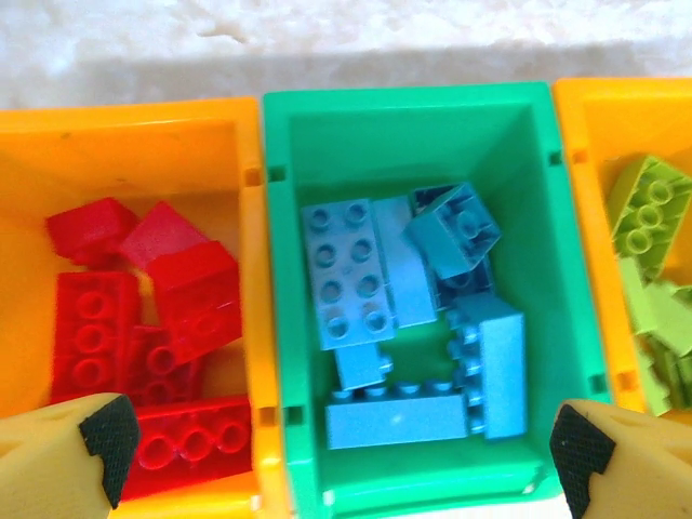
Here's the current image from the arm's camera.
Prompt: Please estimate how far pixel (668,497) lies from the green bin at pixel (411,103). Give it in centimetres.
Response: about 15.0 cm

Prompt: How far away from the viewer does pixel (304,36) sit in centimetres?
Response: about 26.2 cm

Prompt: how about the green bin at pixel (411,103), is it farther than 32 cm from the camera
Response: no

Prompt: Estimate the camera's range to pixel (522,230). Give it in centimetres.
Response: about 19.0 cm

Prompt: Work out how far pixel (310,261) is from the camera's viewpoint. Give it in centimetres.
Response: about 18.4 cm

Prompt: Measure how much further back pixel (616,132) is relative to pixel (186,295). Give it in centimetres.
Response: about 2.8 cm

